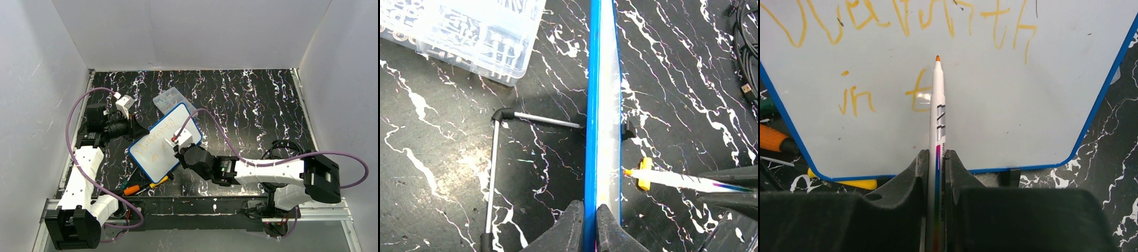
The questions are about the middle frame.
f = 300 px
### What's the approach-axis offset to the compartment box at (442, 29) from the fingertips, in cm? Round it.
about 22 cm

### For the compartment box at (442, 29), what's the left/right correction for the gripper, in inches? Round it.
6 in to the left

